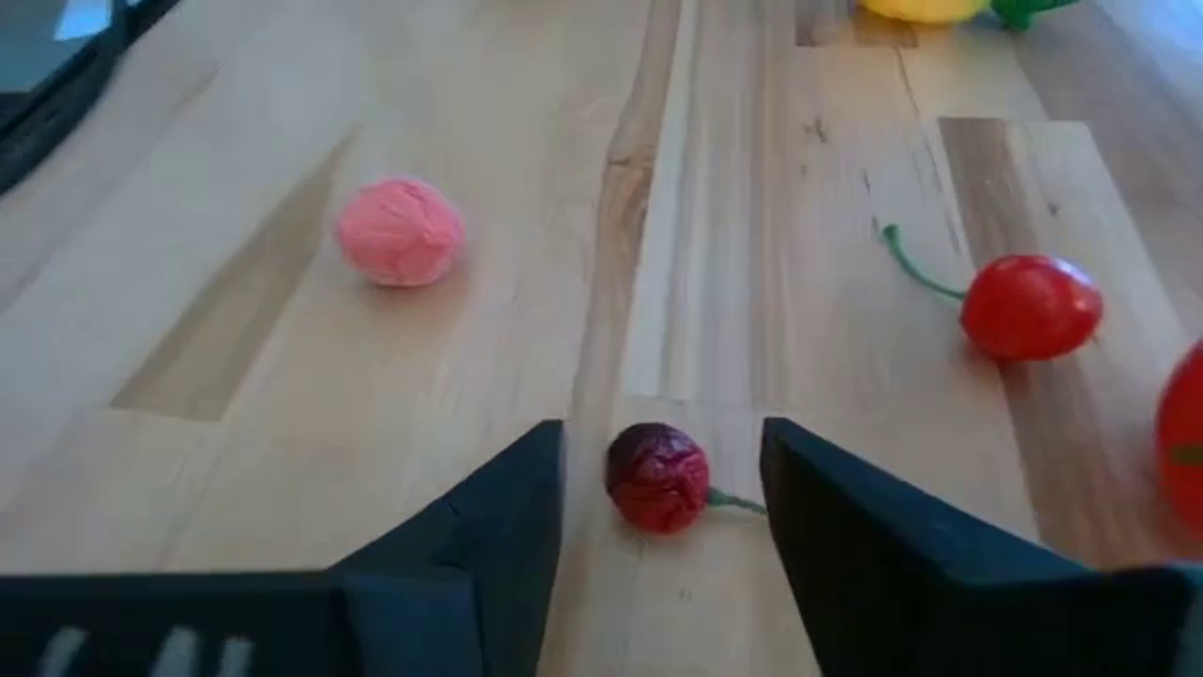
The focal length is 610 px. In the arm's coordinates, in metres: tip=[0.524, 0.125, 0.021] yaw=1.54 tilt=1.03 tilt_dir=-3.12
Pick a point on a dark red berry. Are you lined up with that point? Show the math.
Dark red berry: at (658, 478)
Where the gripper would land if lowered straight down: (668, 464)
Error right in the picture ≈ -0.002 m
Error up in the picture ≈ -0.002 m
Picture right, in the arm's axes = (cos(yaw), sin(yaw)) = (cos(1.54), sin(1.54)) = (0.031, 1.000)
Picture up, in the arm's axes = (-sin(yaw), cos(yaw)) = (-1.000, 0.031)
Move = error right × picture right + error up × picture up = -0.002 × (0.031, 1.000) + (-0.002) × (-1.000, 0.031) = (0.002, -0.002) m
Target = tip + move = (0.524, 0.125) + (0.002, -0.002) = (0.526, 0.123) m
Length of the move = √(0.002² + (-0.002)²) = 0.003 m
Lined up (within 0.02 m)? 0.003 < 0.02, so yes
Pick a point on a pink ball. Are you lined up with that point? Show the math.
Pink ball: at (399, 230)
Where the gripper would land if lowered straight down: (668, 464)
Error right in the picture ≈ -0.062 m
Error up in the picture ≈ 0.059 m
Picture right, in the arm's axes = (cos(yaw), sin(yaw)) = (cos(1.54), sin(1.54)) = (0.031, 1.000)
Picture up, in the arm's axes = (-sin(yaw), cos(yaw)) = (-1.000, 0.031)
Move = error right × picture right + error up × picture up = -0.062 × (0.031, 1.000) + 0.059 × (-1.000, 0.031) = (-0.061, -0.060) m
Target = tip + move = (0.524, 0.125) + (-0.061, -0.060) = (0.463, 0.065) m
Length of the move = √((-0.061)² + (-0.060)²) = 0.086 m
Lined up (within 0.02 m)? 0.086 ≥ 0.02, so no
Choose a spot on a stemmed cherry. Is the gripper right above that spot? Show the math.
Stemmed cherry: at (1027, 307)
Where the gripper would land if lowered straight down: (668, 464)
Error right in the picture ≈ 0.078 m
Error up in the picture ≈ 0.032 m
Picture right, in the arm's axes = (cos(yaw), sin(yaw)) = (cos(1.54), sin(1.54)) = (0.031, 1.000)
Picture up, in the arm's axes = (-sin(yaw), cos(yaw)) = (-1.000, 0.031)
Move = error right × picture right + error up × picture up = 0.078 × (0.031, 1.000) + 0.032 × (-1.000, 0.031) = (-0.030, 0.079) m
Target = tip + move = (0.524, 0.125) + (-0.030, 0.079) = (0.494, 0.204) m
Length of the move = √((-0.030)² + 0.079²) = 0.085 m
Lined up (within 0.02 m)? 0.085 ≥ 0.02, so no
